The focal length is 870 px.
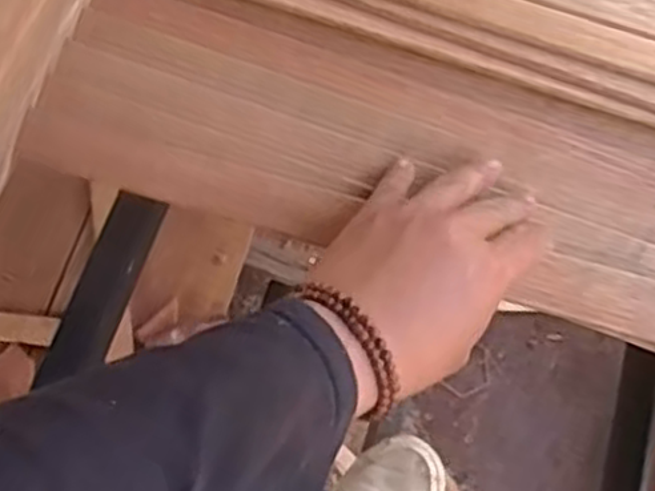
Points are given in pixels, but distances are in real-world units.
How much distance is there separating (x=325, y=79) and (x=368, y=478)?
52.6 centimetres

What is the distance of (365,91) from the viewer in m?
0.50

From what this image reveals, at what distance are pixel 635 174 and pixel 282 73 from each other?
0.21m

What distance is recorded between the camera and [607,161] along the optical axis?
0.52 metres

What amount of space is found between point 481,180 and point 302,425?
18.4 cm

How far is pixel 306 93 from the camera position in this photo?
0.50 metres

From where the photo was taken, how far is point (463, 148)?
19.94 inches

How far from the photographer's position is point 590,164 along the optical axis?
1.693 feet

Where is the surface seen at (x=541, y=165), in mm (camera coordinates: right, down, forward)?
(119, -46, 511)

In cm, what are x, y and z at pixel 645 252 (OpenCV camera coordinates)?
(16.9, 0.2, 50.3)

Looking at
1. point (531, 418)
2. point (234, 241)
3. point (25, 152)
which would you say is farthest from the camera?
point (531, 418)

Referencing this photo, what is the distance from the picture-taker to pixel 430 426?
1.66 m

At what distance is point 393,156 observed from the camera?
497 mm

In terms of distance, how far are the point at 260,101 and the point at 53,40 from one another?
13.0 cm

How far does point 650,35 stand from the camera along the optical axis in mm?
523

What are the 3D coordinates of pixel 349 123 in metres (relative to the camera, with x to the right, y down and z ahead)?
(0.012, -0.070, 0.497)

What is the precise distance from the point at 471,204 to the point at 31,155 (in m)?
0.24

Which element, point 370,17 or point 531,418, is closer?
point 370,17

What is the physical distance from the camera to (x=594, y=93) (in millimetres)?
514

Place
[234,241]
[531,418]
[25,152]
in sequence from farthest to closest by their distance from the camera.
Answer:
1. [531,418]
2. [234,241]
3. [25,152]

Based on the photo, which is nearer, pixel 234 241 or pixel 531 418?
pixel 234 241

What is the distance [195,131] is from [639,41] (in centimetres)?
26.0
